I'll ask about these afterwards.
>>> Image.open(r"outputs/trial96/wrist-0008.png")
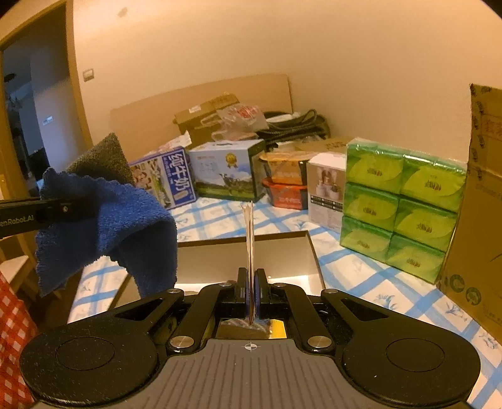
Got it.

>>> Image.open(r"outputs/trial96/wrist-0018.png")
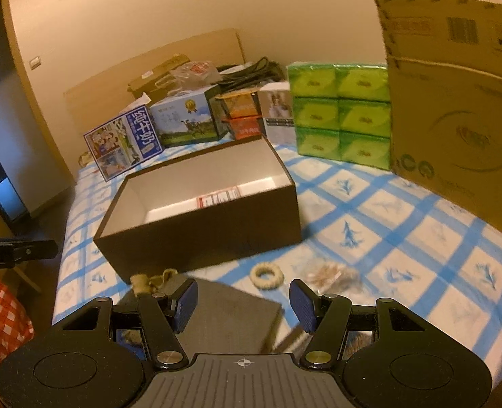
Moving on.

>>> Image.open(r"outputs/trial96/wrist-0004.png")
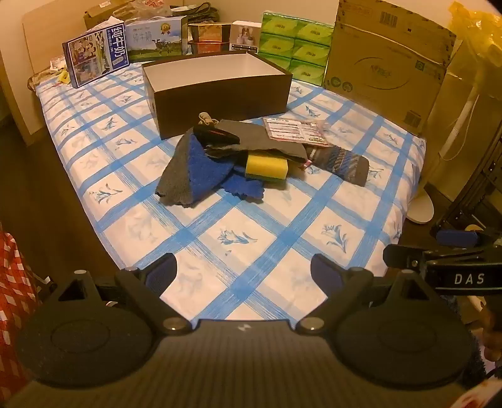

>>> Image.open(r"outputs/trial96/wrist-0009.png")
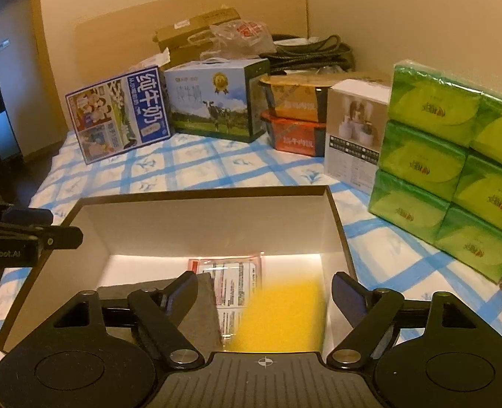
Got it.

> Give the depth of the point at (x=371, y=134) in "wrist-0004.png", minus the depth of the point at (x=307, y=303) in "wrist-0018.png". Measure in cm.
48.0
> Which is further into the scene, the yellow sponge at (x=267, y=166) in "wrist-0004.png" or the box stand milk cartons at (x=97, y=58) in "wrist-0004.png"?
box stand milk cartons
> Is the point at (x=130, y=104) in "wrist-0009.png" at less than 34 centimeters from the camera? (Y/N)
N
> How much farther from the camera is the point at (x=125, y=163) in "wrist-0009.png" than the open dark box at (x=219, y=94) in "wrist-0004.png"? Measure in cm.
20.7
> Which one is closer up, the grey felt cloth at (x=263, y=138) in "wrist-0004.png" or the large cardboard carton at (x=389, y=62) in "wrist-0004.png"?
grey felt cloth
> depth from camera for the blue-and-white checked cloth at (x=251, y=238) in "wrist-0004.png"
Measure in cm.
35.0
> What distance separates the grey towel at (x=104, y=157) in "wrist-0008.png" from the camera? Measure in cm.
19.3
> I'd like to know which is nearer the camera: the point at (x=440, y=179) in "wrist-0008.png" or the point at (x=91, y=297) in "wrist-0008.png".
point at (x=440, y=179) in "wrist-0008.png"
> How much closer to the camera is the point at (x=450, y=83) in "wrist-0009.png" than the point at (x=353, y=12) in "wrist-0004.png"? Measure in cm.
24.2
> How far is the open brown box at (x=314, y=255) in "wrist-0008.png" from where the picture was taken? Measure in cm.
37.9
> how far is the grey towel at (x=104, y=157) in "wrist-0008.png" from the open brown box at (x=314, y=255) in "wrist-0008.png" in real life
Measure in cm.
33.4
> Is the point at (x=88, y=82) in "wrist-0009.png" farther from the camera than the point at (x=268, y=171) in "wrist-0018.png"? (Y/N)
Y
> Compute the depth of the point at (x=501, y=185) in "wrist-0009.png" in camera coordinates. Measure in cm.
24.5
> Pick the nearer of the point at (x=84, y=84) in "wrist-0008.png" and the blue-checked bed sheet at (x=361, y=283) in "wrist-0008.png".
blue-checked bed sheet at (x=361, y=283) in "wrist-0008.png"
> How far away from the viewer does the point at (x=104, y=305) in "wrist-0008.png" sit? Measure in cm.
46.5
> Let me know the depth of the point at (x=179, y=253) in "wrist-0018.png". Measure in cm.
39.5
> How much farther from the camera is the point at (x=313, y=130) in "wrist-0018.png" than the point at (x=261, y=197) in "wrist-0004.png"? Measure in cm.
22.7
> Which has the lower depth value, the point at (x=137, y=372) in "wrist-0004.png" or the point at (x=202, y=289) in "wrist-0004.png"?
point at (x=137, y=372) in "wrist-0004.png"
